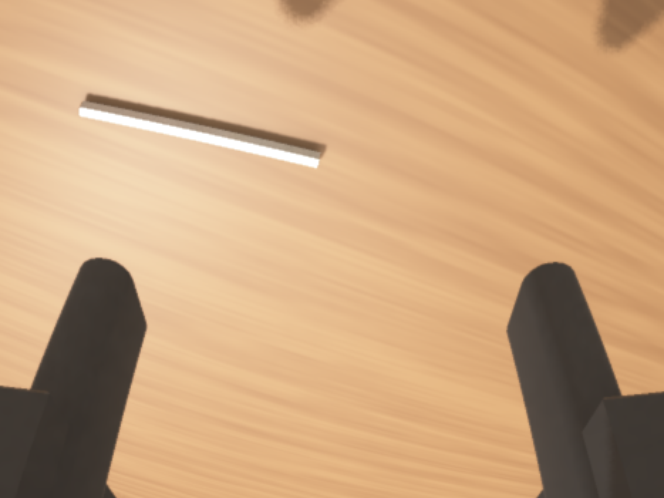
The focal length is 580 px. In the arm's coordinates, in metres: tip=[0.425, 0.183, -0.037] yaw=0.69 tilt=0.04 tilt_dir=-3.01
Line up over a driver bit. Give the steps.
Driver bit: at (199, 133)
Spot straight below the gripper: (337, 127)
Gap right in the picture ≈ -0.034 m
Gap up in the picture ≈ 0.000 m
Picture right, in the arm's axes = (cos(yaw), sin(yaw)) = (cos(0.69), sin(0.69)) = (0.771, 0.637)
Picture up, in the arm's axes = (-sin(yaw), cos(yaw)) = (-0.637, 0.771)
Move = gap right * picture right + gap up * picture up = -0.034 * (0.771, 0.637) + 0.000 * (-0.637, 0.771) = (-0.026, -0.022) m
New position = tip + move = (0.425, 0.183) + (-0.026, -0.022) = (0.399, 0.161) m
Distance to move = sqrt((-0.026)^2 + (-0.022)^2) = 0.034 m
Lined up before the move (within 0.02 m)? 0.034 >= 0.02, so no
